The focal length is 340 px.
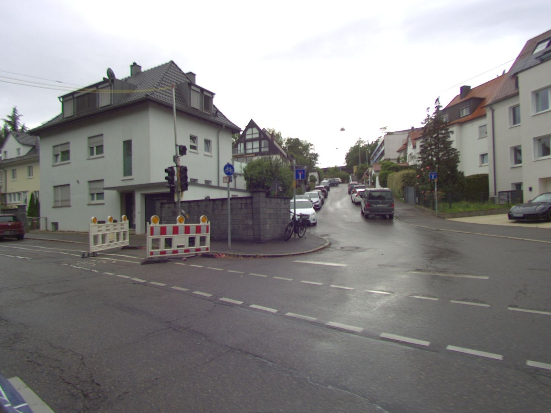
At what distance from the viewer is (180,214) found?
50.0 ft

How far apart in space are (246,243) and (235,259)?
295 cm

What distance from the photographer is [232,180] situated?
87.8 feet

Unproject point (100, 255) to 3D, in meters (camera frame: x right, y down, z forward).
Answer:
(-6.03, 1.64, 11.64)

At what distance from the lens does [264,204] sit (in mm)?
12946

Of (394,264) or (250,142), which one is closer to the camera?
(394,264)

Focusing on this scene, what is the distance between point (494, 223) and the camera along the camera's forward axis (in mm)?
16975

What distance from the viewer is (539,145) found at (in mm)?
23672

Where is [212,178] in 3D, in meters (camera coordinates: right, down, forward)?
(-4.54, -1.94, 24.66)

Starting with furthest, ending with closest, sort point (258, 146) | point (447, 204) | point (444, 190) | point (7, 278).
1. point (258, 146)
2. point (444, 190)
3. point (447, 204)
4. point (7, 278)

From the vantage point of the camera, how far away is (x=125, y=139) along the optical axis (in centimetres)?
2084

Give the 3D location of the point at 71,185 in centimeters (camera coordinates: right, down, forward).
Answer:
(-1435, -144, 2365)

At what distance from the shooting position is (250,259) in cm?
984

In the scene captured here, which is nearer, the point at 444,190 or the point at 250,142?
the point at 444,190

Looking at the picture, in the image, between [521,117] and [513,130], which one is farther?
[513,130]

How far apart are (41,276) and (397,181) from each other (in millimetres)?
34532

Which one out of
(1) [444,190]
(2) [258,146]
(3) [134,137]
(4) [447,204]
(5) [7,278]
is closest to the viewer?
(5) [7,278]

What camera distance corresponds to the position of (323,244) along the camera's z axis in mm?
12217

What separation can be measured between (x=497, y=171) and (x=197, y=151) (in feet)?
76.9

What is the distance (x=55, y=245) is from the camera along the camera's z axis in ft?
51.9

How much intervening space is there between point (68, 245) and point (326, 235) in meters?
12.4

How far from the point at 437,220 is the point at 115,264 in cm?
1790

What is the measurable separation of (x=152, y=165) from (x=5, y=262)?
10.6m
